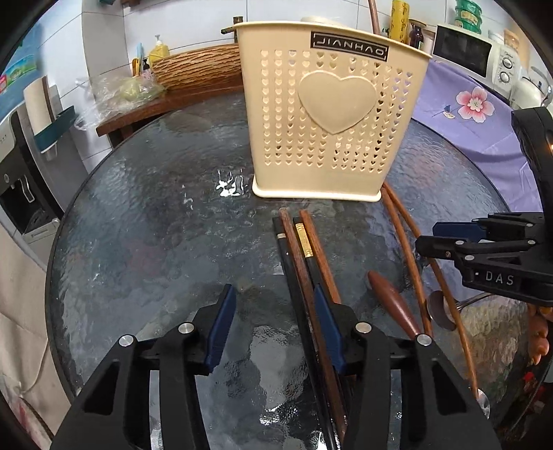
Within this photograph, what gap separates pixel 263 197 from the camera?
203 millimetres

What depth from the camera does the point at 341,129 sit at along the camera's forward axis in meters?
0.142

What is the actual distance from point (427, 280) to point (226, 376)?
0.171m

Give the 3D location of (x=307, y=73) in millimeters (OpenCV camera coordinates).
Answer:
(20, -105, 110)

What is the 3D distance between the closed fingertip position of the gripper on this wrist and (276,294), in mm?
15

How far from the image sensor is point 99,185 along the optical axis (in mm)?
233

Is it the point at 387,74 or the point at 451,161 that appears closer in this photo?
the point at 387,74

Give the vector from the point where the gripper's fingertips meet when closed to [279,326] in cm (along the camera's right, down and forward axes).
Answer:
(0.3, 2.6, -0.1)

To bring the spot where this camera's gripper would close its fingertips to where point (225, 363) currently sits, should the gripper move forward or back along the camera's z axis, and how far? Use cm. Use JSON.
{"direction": "back", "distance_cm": 1.8}

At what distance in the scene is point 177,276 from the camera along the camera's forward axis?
0.151 metres

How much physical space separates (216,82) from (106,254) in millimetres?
632

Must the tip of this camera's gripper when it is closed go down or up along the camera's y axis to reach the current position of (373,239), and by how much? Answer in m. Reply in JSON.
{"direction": "up", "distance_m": 0.029}

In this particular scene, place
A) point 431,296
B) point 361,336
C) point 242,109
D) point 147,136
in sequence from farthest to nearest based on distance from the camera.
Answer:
point 242,109, point 147,136, point 431,296, point 361,336

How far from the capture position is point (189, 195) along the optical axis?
8.20 inches

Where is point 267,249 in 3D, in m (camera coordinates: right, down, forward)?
(-0.007, 0.013, 0.167)

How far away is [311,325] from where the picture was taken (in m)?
0.125

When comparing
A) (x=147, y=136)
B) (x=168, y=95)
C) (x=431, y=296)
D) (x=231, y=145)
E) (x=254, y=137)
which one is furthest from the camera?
(x=168, y=95)

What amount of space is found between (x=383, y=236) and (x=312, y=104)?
12.6cm

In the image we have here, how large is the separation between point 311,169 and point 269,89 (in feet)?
0.256

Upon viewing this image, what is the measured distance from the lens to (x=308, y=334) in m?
0.123

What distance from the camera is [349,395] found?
0.094 metres

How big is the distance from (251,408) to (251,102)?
20.1 centimetres

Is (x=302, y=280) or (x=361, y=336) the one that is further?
(x=302, y=280)

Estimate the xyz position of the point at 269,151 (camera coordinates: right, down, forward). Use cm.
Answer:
(-0.5, -6.6, 16.4)

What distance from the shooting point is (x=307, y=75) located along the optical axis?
0.110 m

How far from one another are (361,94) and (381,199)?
11.8 centimetres
